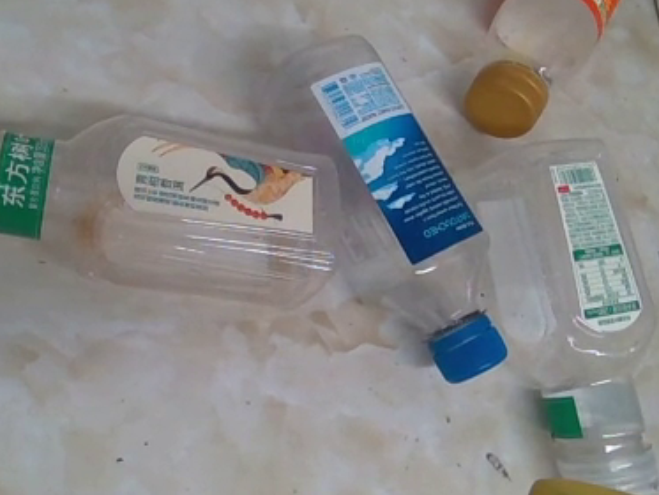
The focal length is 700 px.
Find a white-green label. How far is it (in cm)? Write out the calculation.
Pixel: (601, 273)
Endpoints: (581, 162), (615, 329)
Span in the image = sqrt((615 - 581)^2 + (329 - 162)^2) = 170 px
Actual span ≈ 7.6 cm
Depth = focal length * actual span / span in the image = 700 * 7.6 / 170 = 31.3 cm
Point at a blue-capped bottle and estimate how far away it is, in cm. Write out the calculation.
Pixel: (414, 241)
Endpoints: (295, 53), (485, 370)
Span in the image = sqrt((485 - 295)^2 + (370 - 53)^2) = 370 px
Actual span ≈ 16.2 cm
Depth = focal length * actual span / span in the image = 700 * 16.2 / 370 = 30.6 cm
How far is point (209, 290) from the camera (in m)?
0.30
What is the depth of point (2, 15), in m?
0.33
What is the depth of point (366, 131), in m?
0.30
